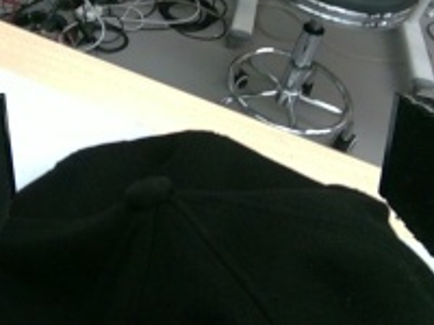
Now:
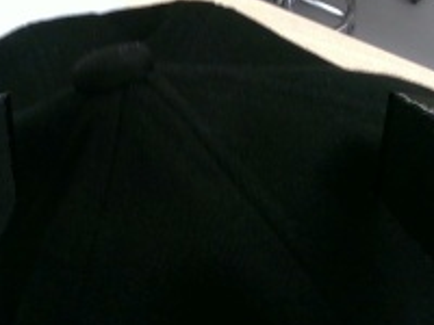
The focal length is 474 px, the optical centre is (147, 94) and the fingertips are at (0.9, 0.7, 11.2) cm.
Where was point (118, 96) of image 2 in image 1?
[153, 211]
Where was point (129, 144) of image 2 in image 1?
[157, 241]
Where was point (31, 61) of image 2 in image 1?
[86, 180]
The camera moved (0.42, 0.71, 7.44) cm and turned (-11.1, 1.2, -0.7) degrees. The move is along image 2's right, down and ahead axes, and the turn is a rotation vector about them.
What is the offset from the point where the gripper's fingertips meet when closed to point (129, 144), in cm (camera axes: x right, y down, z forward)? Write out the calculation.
In image 1: (157, 241)
Lens distortion: small
Corrected for the turn = (157, 241) rotated by (11.1, -1.2, 0.7) degrees = (146, 145)
Parallax in x = 146 - 129 = 17 px
Pixels from centre = 146 - 147 = -1 px
Depth = (focal length * move right - pixels from centre * move ahead) / parallax = (474 * 0.42 - (-1) * 7.44) / 17 = (199.08 - (-7.44)) / 17 = 206.52 / 17 = 12.1 cm
Right of the camera = (x - centre x) * depth / focal length = (129 - 147) * 12.1 / 474 = -0.5 cm
Down from the camera = (y - centre y) * depth / focal length = (144 - 94) * 12.1 / 474 = 1.3 cm
Offset = (right, down, depth) - fingertips = (-0.5, 1.3, 12.1) - (0.9, 0.7, 11.2) = (-1.4, 0.6, 0.9) cm
Would the fingertips close on that exact spot? maybe
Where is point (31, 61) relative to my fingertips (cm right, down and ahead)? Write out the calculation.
In image 1: (86, 180)
Lens distortion: small
Corrected for the turn = (86, 180) rotated by (11.1, -1.2, 0.7) degrees = (76, 87)
Parallax in x = 76 - 31 = 45 px
Pixels from centre = 76 - 147 = -71 px
Depth = (focal length * move right - pixels from centre * move ahead) / parallax = (474 * 0.42 - (-71) * 7.44) / 45 = (199.08 - (-528.24)) / 45 = 727.32 / 45 = 16.2 cm
Right of the camera = (x - centre x) * depth / focal length = (31 - 147) * 16.2 / 474 = -4.0 cm
Down from the camera = (y - centre y) * depth / focal length = (61 - 94) * 16.2 / 474 = -1.1 cm
Offset = (right, down, depth) - fingertips = (-4.0, -1.1, 16.2) - (0.9, 0.7, 11.2) = (-4.9, -1.8, 5.0) cm
Would the fingertips close on that exact spot? no
